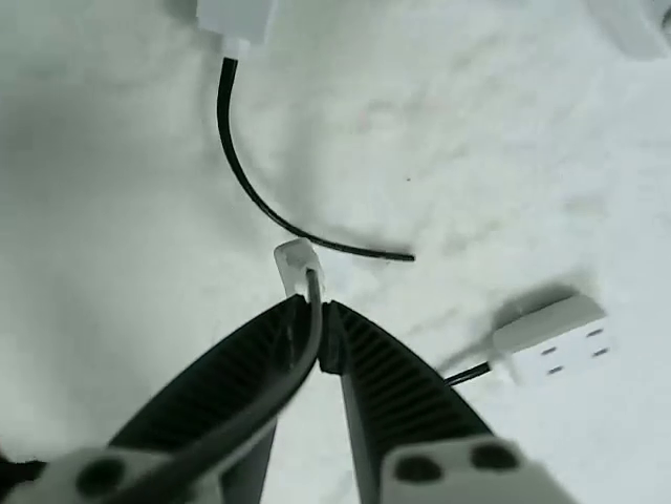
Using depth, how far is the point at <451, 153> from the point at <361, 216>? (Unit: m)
About 0.045 m.

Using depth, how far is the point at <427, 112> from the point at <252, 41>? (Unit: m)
About 0.073 m.

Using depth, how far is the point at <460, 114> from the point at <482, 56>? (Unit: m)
About 0.023 m.

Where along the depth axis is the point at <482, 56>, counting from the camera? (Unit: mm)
About 186 mm.

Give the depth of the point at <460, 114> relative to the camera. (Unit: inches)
About 7.6 in.

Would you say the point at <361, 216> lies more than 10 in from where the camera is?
No.

